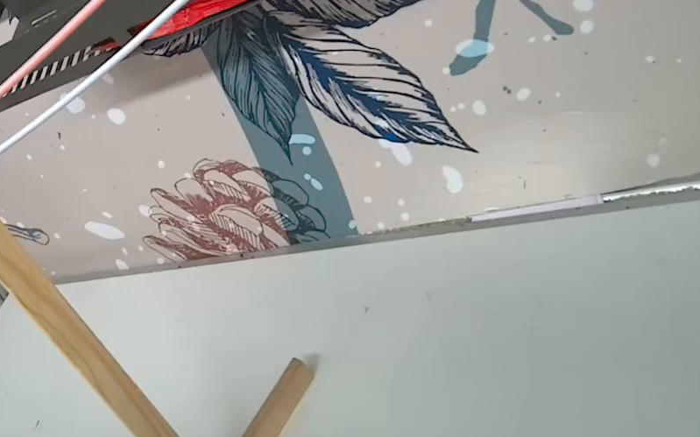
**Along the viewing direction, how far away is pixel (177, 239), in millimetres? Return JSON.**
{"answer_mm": 796}

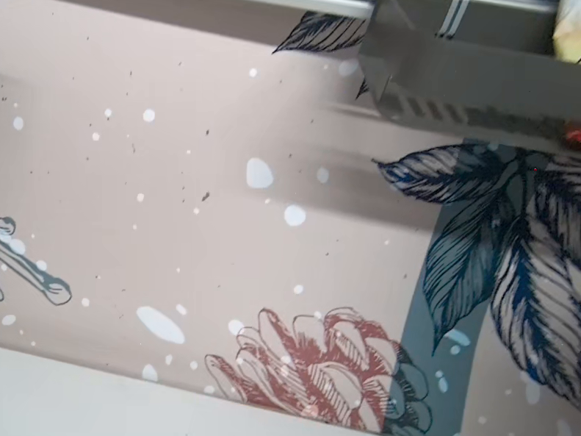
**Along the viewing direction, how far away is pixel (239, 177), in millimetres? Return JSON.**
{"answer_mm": 557}

